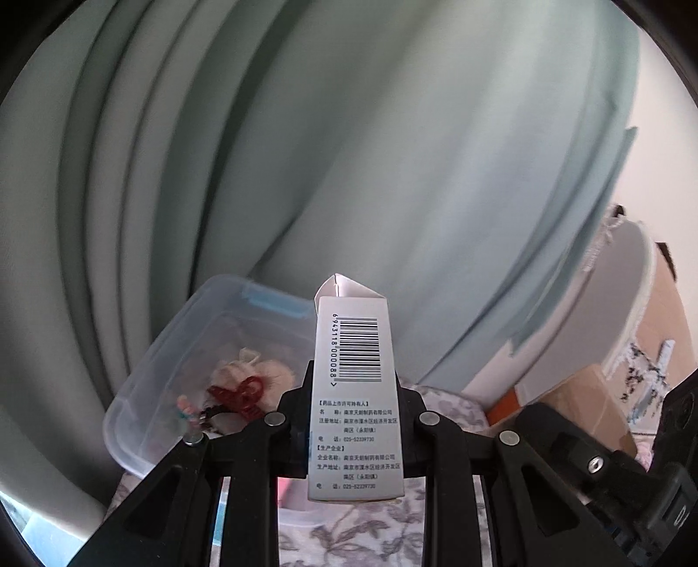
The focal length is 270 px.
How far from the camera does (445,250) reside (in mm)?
405

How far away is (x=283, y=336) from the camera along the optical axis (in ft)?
1.37

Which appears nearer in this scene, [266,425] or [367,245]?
[266,425]

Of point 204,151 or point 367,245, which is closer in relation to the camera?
point 204,151

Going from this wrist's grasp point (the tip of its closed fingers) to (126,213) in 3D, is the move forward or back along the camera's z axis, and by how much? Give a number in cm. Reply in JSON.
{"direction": "forward", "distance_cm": 3.7}

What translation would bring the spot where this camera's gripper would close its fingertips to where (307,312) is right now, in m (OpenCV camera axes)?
(-0.059, -0.016, 0.264)

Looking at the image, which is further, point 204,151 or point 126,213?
point 204,151

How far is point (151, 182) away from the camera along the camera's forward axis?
0.18 m

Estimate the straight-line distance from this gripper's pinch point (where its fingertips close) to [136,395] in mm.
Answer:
191

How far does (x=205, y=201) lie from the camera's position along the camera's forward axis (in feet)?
1.22

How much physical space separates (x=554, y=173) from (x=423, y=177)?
21.7 cm

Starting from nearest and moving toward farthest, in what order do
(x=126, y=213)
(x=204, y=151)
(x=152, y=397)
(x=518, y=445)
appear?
(x=518, y=445) → (x=126, y=213) → (x=152, y=397) → (x=204, y=151)

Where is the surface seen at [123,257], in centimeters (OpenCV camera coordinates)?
(-21.3, -4.0, 18.7)

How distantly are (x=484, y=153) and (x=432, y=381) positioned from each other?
0.46 meters

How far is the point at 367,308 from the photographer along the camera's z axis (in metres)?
0.11

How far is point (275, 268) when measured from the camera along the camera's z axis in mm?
451

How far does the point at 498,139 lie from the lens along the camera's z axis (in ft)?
0.96

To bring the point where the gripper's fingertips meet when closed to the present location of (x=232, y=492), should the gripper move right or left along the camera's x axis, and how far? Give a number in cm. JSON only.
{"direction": "left", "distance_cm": 2.7}

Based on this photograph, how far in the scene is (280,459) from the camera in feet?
0.22

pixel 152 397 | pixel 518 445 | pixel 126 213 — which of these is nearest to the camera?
pixel 518 445

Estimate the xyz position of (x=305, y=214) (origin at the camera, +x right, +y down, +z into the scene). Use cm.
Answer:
(-6.3, -12.6, 38.2)

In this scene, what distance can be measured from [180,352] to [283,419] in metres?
0.26

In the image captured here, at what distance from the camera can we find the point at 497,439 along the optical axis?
63 mm

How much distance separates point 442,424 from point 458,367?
1.654 ft

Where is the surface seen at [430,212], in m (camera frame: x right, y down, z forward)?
(0.125, -0.130, 0.374)

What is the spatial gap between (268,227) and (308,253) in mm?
79

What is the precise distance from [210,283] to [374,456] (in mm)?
338
